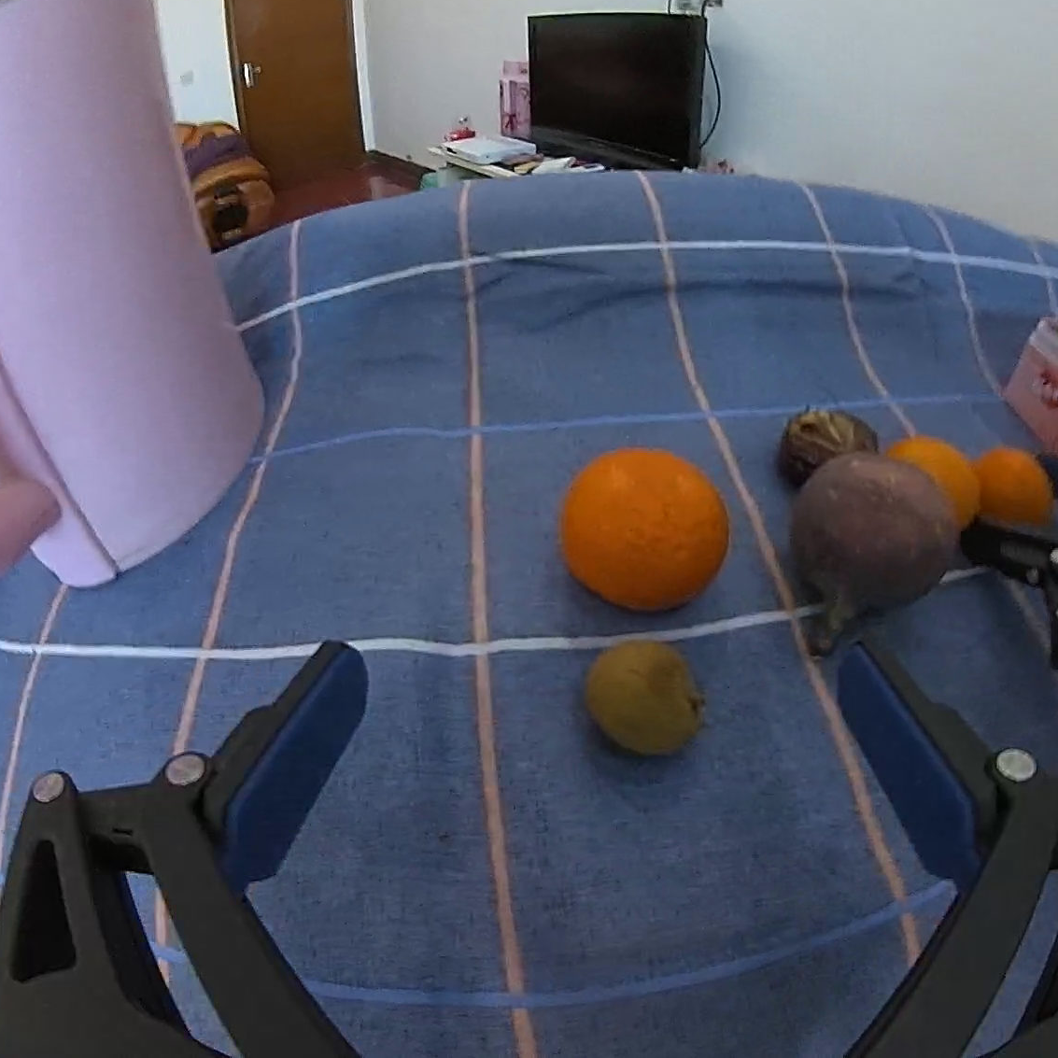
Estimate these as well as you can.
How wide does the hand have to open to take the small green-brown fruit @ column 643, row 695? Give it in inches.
1.0 in

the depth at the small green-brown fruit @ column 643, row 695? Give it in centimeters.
12.2 cm

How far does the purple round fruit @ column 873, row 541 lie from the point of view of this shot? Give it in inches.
5.3 in

